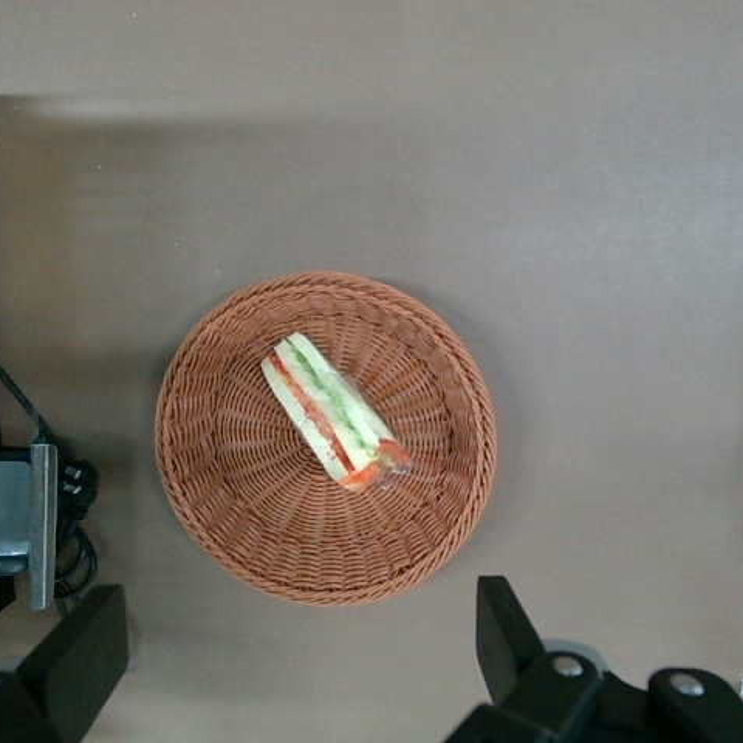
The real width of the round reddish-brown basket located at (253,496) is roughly 288 millimetres.
